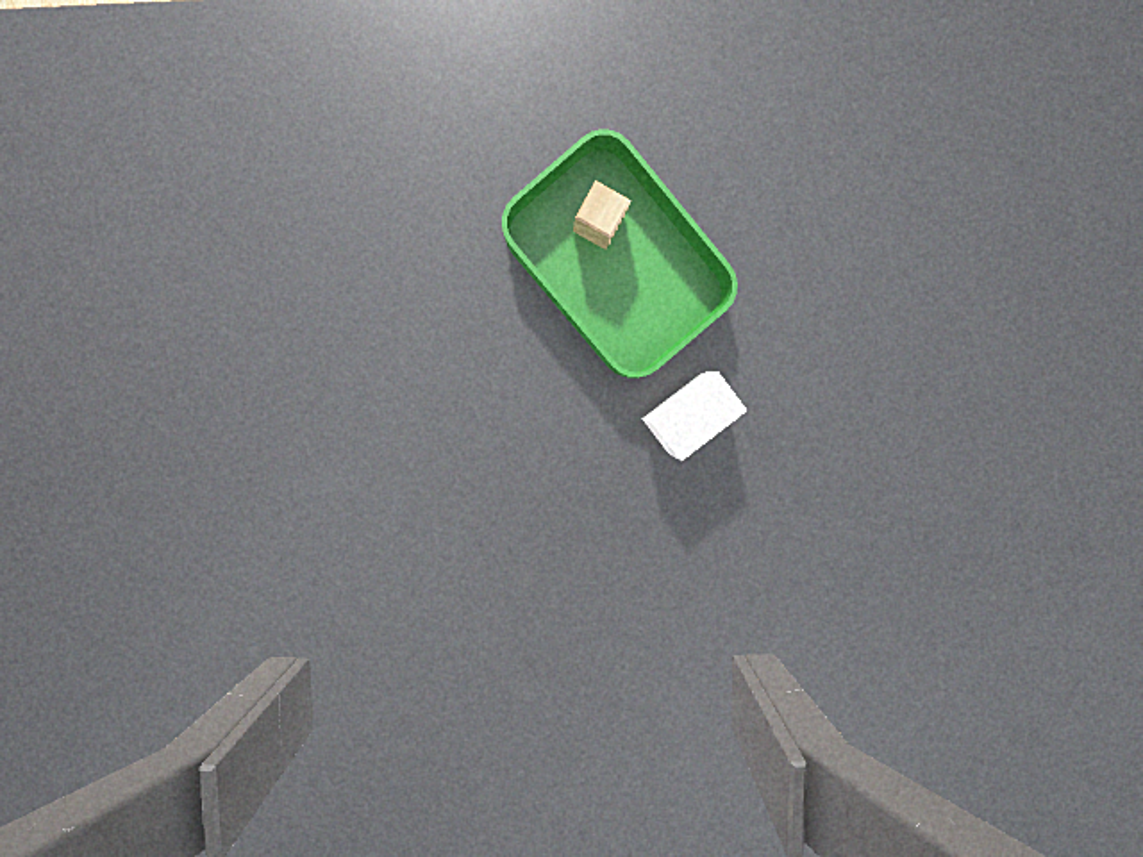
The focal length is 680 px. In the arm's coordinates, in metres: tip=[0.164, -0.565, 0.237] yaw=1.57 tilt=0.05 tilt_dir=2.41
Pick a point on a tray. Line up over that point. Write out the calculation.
Tray: pixel (634, 270)
Where the gripper would land: (540, 483)
Offset right in the picture ≈ 0.056 m
Offset up in the picture ≈ 0.122 m
Picture right, in the arm's axes = (cos(yaw), sin(yaw)) = (cos(1.57), sin(1.57)) = (0.001, 1.000)
Picture up, in the arm's axes = (-sin(yaw), cos(yaw)) = (-1.000, 0.001)
Move = offset right * picture right + offset up * picture up = 0.056 * (0.001, 1.000) + 0.122 * (-1.000, 0.001) = (-0.122, 0.056) m
Goal = tip + move = (0.164, -0.565) + (-0.122, 0.056) = (0.042, -0.509) m
Length of the move = sqrt((-0.122)^2 + 0.056^2) = 0.134 m
Lined up to begin with (within 0.02 m)? 0.134 >= 0.02, so no
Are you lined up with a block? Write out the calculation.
Block: pixel (693, 415)
Where the gripper would land: (540, 483)
Offset right in the picture ≈ 0.082 m
Offset up in the picture ≈ 0.041 m
Picture right, in the arm's axes = (cos(yaw), sin(yaw)) = (cos(1.57), sin(1.57)) = (0.001, 1.000)
Picture up, in the arm's axes = (-sin(yaw), cos(yaw)) = (-1.000, 0.001)
Move = offset right * picture right + offset up * picture up = 0.082 * (0.001, 1.000) + 0.041 * (-1.000, 0.001) = (-0.041, 0.082) m
Goal = tip + move = (0.164, -0.565) + (-0.041, 0.082) = (0.123, -0.483) m
Length of the move = sqrt((-0.041)^2 + 0.082^2) = 0.092 m
Lined up (within 0.02 m)? 0.092 >= 0.02, so no
